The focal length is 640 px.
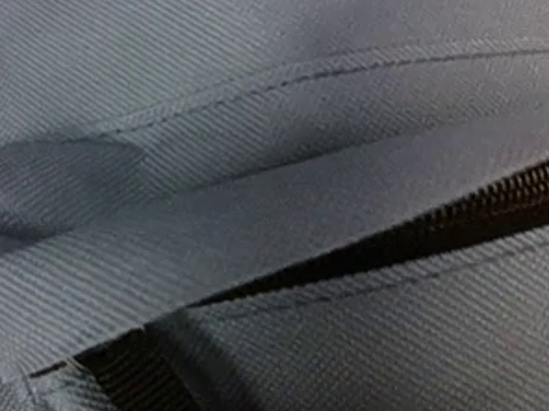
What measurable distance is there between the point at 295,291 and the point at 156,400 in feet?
0.086

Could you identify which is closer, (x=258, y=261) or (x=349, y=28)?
(x=258, y=261)

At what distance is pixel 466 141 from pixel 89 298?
61 mm

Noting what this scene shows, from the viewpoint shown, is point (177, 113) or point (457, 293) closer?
point (457, 293)

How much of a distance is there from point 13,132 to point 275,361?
0.223ft

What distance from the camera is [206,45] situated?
115 millimetres

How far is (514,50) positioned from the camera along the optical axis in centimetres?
11.4

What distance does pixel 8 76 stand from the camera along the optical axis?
12.2cm

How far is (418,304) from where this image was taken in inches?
3.64

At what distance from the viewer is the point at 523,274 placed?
92 mm

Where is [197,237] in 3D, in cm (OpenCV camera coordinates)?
(-1.1, 0.5, 9.2)

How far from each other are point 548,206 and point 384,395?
0.038m

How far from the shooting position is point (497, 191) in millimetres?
92

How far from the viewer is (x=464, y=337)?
3.60 inches

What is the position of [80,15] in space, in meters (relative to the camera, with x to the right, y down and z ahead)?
(-0.039, -0.039, 0.122)

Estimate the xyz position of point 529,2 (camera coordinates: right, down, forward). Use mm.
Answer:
(53, -42, 121)

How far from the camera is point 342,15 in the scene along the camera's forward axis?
11.7 cm

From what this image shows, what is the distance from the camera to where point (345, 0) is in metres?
0.119

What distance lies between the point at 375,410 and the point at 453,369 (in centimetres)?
1.3

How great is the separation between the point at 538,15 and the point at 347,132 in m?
0.051
